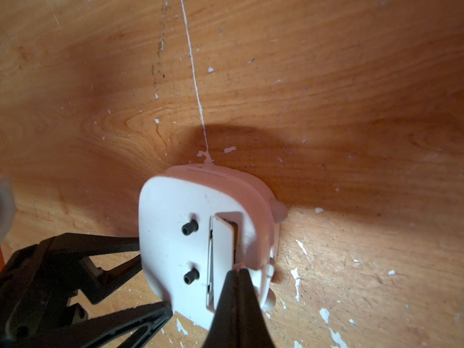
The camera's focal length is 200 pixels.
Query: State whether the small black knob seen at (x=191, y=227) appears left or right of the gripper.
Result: My answer: left.
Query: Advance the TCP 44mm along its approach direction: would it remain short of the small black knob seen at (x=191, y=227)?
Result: no
